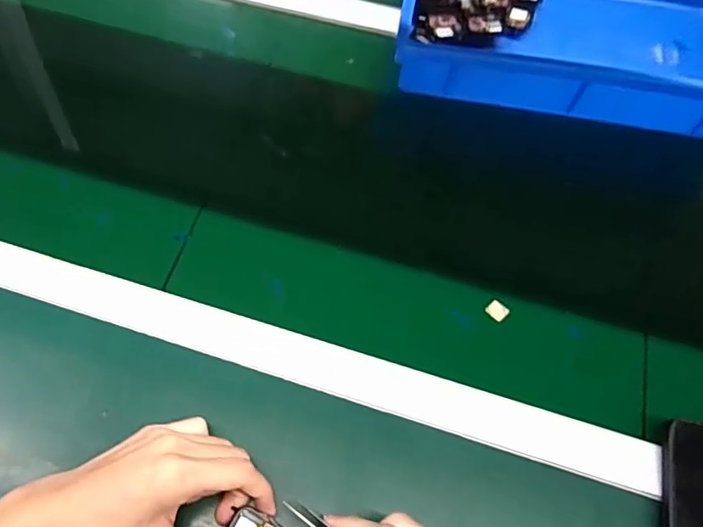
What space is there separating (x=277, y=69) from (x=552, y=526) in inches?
20.50

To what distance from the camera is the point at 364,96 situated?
0.619 metres

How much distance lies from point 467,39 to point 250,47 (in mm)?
241

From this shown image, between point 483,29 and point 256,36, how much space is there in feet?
0.828

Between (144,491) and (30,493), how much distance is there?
82 millimetres

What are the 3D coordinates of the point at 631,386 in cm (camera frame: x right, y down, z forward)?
(22.2, 10.5, 46.4)

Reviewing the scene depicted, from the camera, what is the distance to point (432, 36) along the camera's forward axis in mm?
646

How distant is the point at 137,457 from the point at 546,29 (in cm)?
64.0

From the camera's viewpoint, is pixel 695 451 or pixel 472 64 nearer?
pixel 695 451

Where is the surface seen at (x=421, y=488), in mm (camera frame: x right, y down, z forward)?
(50, 169, 388)

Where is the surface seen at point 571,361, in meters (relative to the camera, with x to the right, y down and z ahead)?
(0.179, 0.086, 0.470)

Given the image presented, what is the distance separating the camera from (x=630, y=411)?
0.453 meters

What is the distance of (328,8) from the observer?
0.683 meters

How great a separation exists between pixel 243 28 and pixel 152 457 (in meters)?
0.516

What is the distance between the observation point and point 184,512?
341 millimetres

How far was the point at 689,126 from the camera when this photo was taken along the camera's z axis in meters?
0.613

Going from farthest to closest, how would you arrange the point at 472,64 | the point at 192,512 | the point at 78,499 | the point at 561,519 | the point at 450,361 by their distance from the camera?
1. the point at 472,64
2. the point at 450,361
3. the point at 561,519
4. the point at 192,512
5. the point at 78,499

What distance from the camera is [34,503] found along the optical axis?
0.961 ft

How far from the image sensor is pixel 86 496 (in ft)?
0.970

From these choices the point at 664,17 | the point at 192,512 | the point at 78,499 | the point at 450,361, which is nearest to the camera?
the point at 78,499

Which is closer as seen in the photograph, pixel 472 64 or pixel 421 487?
pixel 421 487

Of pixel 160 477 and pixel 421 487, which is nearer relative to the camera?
pixel 160 477

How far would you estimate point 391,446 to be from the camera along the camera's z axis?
0.399 metres
